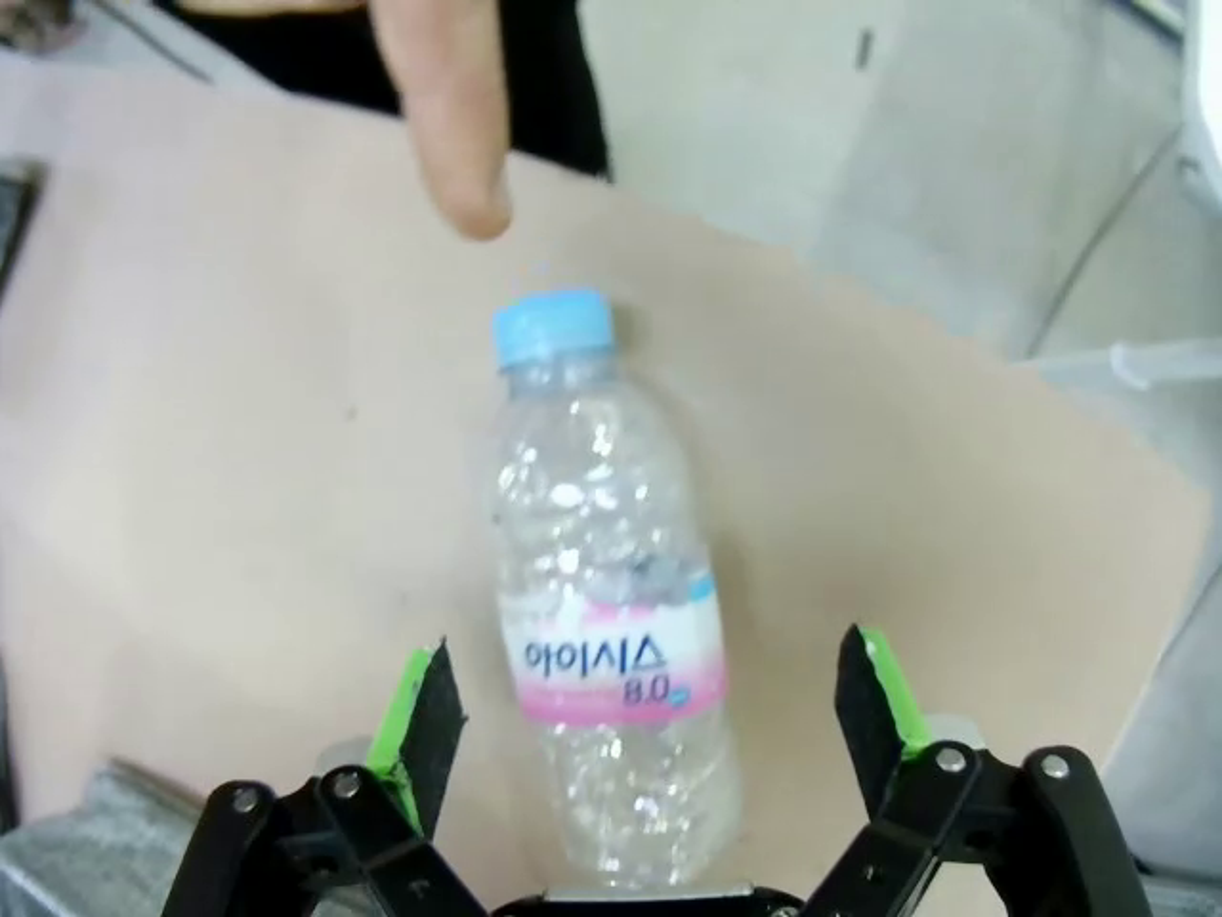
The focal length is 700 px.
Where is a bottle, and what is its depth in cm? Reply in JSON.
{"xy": [604, 577], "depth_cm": 16.9}
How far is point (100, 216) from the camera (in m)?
0.221
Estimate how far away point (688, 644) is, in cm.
16.6
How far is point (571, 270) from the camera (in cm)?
20.8
